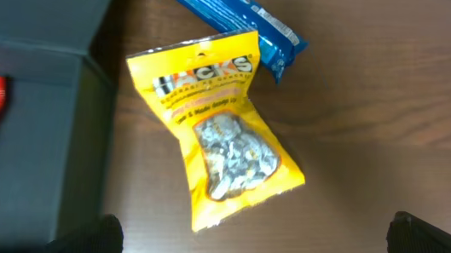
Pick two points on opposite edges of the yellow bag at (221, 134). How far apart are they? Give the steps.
True span ≈ 15.1 cm
Opposite edges: (190, 41), (245, 206)
Span in the image = √((245 − 190)² + (206 − 41)²) = 174 px
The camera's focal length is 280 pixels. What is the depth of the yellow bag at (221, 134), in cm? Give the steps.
Depth = focal length × true span ÷ span in the image = 280 × 15.1 ÷ 174 = 24.3 cm
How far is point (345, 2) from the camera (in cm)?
32.3
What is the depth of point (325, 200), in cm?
28.7
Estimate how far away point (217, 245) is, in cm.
26.0
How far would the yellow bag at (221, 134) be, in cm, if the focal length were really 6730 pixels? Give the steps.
Depth = focal length × true span ÷ span in the image = 6730 × 15.1 ÷ 174 = 584.0 cm
